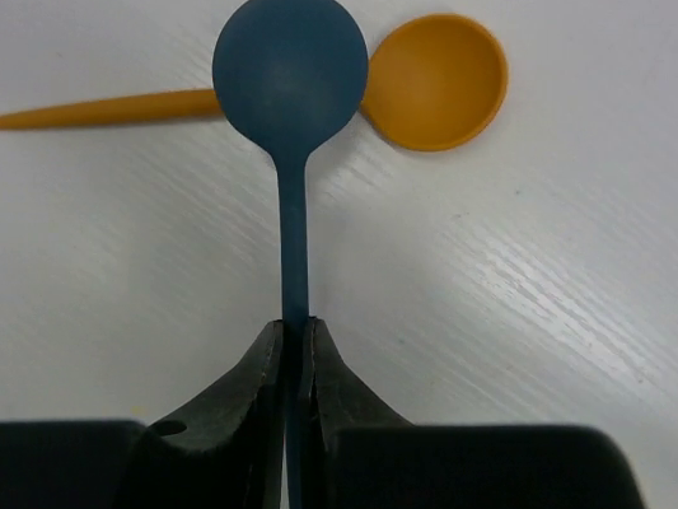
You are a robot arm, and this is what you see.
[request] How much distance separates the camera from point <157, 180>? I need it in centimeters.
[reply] Point <157, 180> sits about 16.7 centimetres away.
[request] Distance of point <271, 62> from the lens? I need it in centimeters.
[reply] It's 12.3 centimetres away.
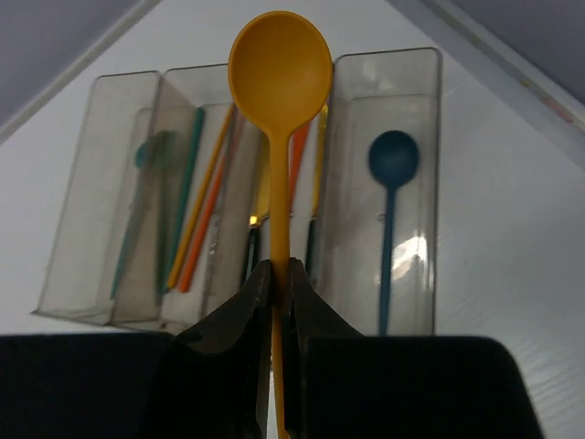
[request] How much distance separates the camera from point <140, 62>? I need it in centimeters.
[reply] Point <140, 62> sits about 42.3 centimetres away.
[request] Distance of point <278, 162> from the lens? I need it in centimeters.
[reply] It's 13.1 centimetres away.
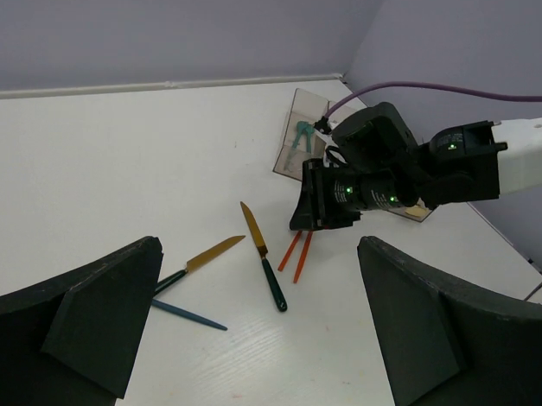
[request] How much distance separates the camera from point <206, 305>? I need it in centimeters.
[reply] Point <206, 305> sits about 43.0 centimetres away.
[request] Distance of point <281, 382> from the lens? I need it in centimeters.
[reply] It's 39.6 centimetres away.
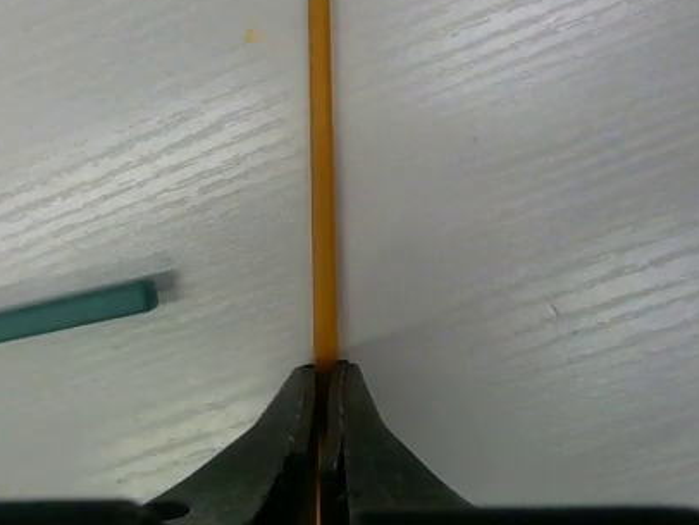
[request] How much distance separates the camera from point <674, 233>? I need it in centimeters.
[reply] Point <674, 233> sits about 14.0 centimetres away.
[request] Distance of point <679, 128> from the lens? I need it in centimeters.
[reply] It's 13.6 centimetres away.
